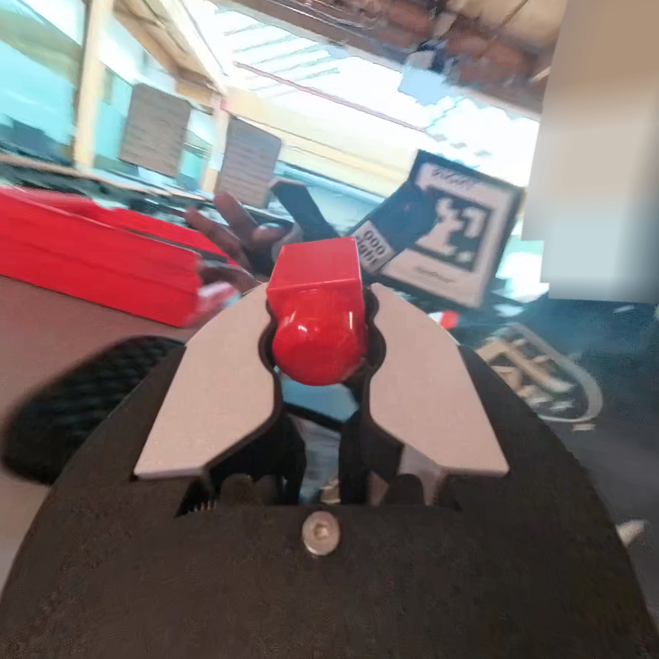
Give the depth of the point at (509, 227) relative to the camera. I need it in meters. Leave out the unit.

0.66

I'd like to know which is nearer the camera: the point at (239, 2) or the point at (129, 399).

point at (129, 399)

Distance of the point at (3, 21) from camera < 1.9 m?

No.

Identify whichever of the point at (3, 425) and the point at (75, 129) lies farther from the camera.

point at (75, 129)

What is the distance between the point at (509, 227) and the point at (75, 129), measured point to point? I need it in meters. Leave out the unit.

5.01

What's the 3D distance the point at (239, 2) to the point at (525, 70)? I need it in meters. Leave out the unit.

3.33

